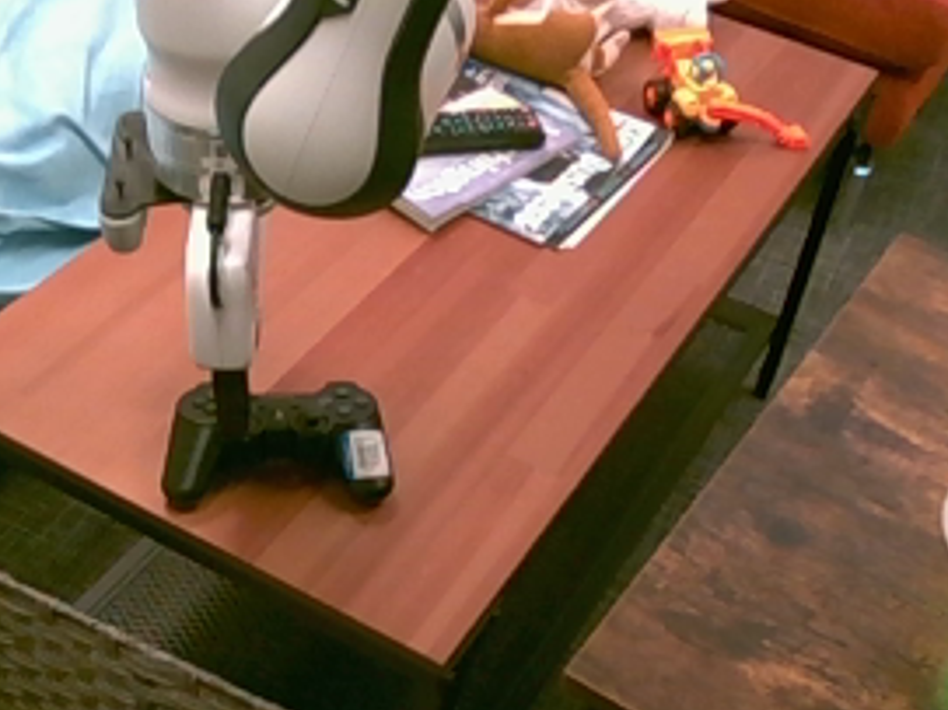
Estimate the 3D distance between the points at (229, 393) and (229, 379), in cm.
1.4
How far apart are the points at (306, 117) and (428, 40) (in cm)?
6.5
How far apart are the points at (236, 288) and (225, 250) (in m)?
0.021
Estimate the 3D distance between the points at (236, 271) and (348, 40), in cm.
17.8
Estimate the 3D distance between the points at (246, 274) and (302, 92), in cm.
15.1
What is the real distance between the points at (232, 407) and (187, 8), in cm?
26.0
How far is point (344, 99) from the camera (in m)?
0.616
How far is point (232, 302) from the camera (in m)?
0.754
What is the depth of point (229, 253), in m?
0.746
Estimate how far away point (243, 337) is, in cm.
76.8
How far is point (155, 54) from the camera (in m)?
0.723
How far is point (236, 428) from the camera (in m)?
0.886
